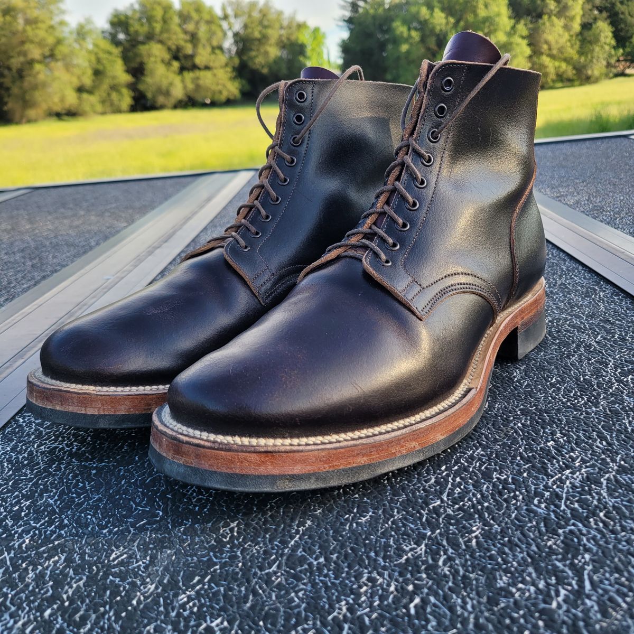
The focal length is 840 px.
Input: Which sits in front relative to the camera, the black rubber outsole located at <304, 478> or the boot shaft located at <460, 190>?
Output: The black rubber outsole
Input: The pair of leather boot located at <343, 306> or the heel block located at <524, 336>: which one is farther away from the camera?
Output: The heel block
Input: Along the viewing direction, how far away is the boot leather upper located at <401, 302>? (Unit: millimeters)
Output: 438 mm
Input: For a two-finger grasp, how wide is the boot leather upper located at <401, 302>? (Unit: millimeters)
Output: 92 mm
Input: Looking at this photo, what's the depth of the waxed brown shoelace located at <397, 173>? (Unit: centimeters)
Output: 47.0 cm
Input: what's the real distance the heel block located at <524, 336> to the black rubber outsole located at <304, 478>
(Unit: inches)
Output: 7.9 in
